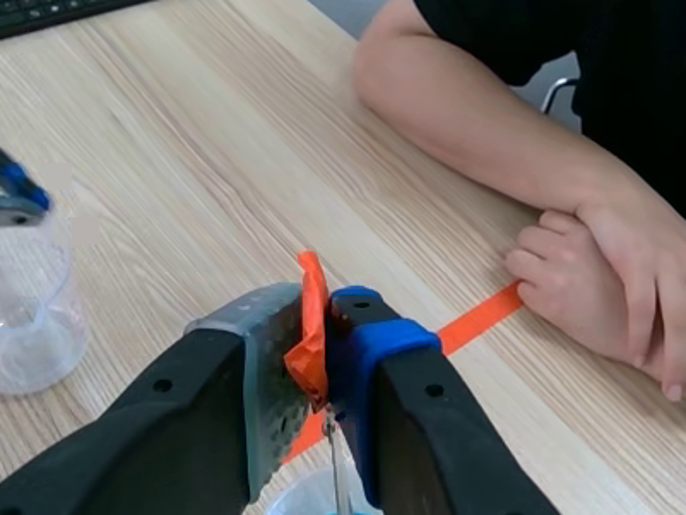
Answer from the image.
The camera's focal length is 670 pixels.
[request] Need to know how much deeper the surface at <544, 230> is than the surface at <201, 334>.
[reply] Around 38.6 centimetres.
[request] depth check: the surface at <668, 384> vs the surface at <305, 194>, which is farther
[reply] The surface at <305, 194>.
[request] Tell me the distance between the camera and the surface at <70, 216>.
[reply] Around 53.0 centimetres.
